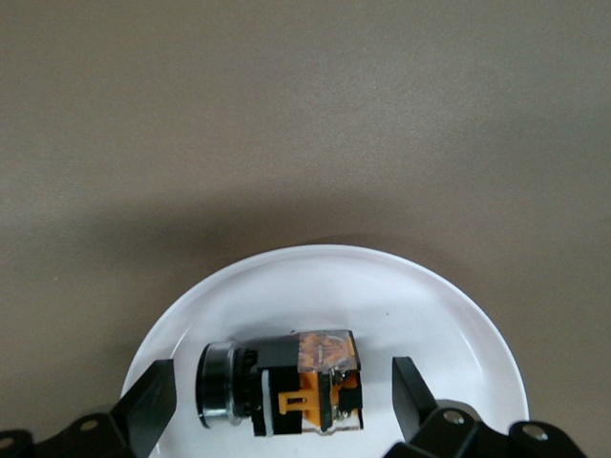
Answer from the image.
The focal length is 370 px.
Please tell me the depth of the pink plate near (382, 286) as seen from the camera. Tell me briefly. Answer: Around 163 mm.
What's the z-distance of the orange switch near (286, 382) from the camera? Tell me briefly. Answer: Roughly 144 mm.
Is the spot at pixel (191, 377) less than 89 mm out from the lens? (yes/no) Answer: no
